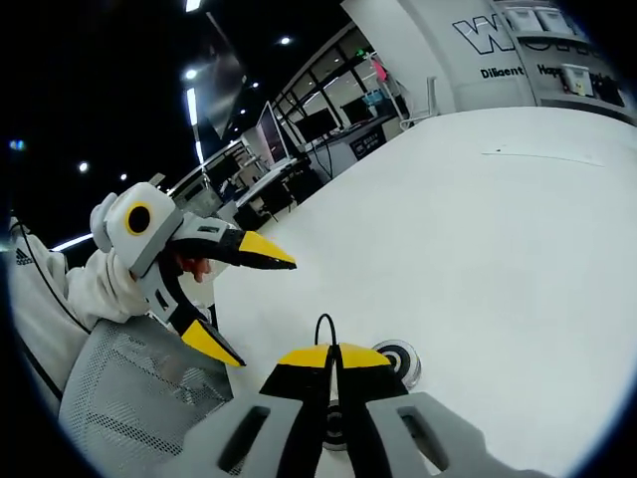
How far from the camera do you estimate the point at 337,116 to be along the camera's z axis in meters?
3.696

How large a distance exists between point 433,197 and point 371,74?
3.578 meters

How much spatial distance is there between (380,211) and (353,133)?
1.952 meters

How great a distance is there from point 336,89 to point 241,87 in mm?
3807

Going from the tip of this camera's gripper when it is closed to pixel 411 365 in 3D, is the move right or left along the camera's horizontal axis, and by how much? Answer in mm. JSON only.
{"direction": "right", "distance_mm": 52}

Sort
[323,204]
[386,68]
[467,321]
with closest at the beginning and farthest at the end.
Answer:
1. [467,321]
2. [323,204]
3. [386,68]

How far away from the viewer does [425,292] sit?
179 mm

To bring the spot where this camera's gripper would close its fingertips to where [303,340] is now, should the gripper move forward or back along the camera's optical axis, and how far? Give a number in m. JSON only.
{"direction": "forward", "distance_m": 0.084}

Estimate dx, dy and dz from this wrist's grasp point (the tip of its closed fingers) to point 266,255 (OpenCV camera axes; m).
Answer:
(-0.051, -0.054, 0.029)

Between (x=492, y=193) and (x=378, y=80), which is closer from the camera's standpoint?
(x=492, y=193)

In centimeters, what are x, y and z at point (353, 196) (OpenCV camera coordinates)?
(5.7, -10.7, 45.6)

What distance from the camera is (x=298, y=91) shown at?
3.815 m

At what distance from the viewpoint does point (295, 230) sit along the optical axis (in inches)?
18.70

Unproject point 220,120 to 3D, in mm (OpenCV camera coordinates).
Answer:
(-476, -549, 727)

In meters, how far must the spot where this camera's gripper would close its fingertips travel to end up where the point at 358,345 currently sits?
0.059

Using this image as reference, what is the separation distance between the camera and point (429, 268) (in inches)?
7.80

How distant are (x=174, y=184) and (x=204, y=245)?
225.66 inches

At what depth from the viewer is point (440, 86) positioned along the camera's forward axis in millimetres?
1417

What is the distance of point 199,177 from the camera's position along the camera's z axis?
4.332 m

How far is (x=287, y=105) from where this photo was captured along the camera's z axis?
414.0 cm

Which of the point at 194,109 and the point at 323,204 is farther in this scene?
the point at 194,109

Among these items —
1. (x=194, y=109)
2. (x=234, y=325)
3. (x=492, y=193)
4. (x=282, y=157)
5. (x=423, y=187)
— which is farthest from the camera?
(x=194, y=109)

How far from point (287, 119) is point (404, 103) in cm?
305.4

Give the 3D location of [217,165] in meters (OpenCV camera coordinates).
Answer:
(-1.990, -1.427, 3.232)

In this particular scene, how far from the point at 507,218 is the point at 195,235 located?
1.079 ft

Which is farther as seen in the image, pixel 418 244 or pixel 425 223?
pixel 425 223

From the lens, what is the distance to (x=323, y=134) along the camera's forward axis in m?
2.547
